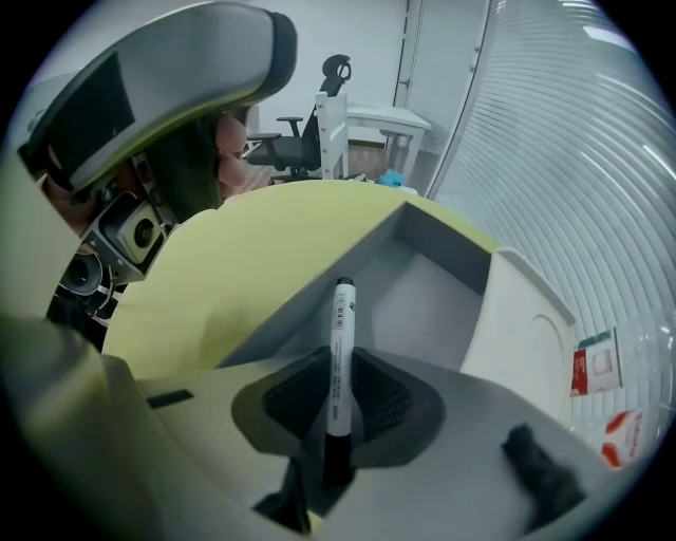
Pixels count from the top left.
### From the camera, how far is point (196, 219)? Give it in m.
~0.240 m

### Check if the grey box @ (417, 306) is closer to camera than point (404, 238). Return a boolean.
true

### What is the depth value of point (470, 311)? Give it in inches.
~6.1 in

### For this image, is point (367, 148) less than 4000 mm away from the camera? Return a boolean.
true

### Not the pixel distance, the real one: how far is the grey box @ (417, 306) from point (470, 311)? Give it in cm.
~7.1 cm

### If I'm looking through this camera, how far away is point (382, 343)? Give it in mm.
~143 mm

